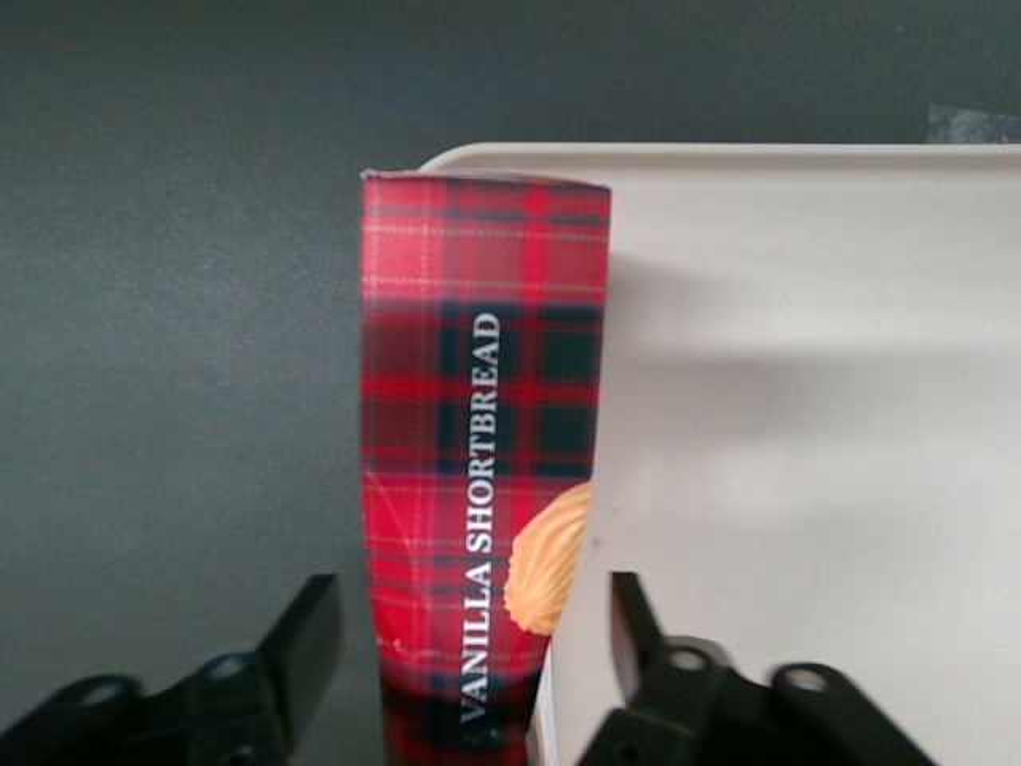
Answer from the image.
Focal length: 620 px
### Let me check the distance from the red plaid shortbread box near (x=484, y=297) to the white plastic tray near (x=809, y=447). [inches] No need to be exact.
7

